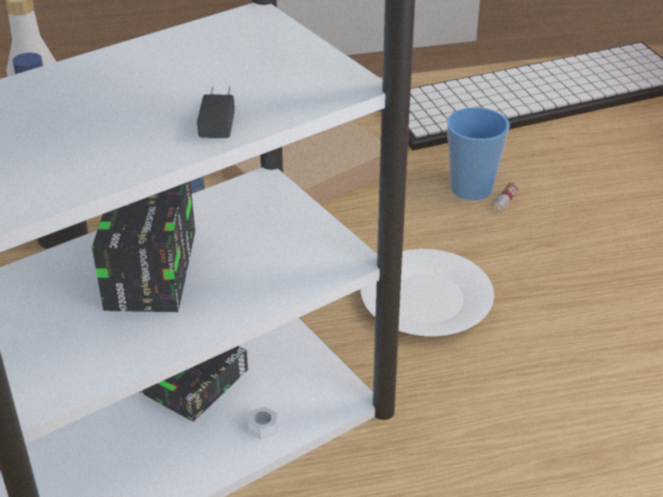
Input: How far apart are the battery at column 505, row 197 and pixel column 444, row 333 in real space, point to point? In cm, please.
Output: 25.7
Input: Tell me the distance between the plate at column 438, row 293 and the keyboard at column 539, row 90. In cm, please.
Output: 45.0
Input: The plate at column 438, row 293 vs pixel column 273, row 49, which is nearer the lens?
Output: pixel column 273, row 49
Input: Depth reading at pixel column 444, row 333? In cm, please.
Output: 110.8
